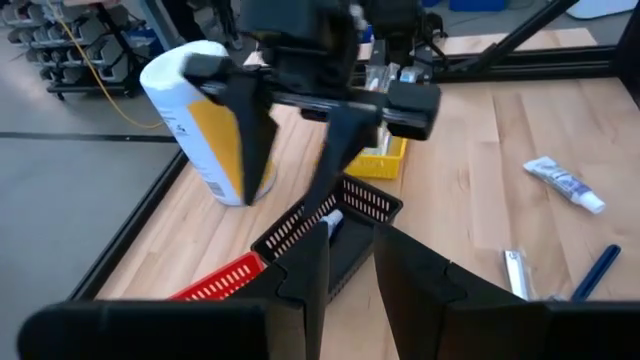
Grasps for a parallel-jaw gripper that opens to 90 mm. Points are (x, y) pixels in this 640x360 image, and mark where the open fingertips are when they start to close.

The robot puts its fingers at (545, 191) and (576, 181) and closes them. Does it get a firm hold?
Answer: Yes

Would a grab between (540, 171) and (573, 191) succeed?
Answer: No

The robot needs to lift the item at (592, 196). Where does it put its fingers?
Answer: [[526, 186], [578, 170]]

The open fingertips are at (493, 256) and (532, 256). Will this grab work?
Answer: Yes

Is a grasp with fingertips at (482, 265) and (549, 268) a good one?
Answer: Yes

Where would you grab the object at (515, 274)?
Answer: [[491, 271], [543, 273]]

